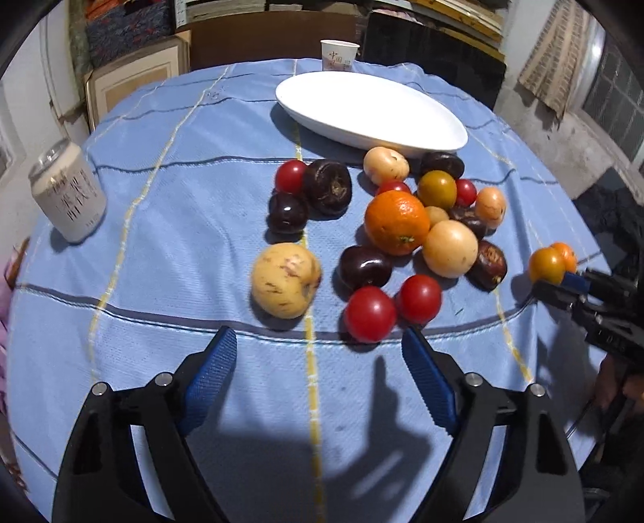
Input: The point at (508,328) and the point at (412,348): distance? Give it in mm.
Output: 129
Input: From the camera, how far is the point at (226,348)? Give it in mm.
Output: 107
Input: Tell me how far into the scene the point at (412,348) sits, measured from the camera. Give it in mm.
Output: 97
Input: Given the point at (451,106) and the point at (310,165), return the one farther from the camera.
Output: point at (451,106)
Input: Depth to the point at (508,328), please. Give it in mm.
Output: 154
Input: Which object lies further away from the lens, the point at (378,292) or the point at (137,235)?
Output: point at (137,235)
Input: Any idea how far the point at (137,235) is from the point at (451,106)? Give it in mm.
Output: 586
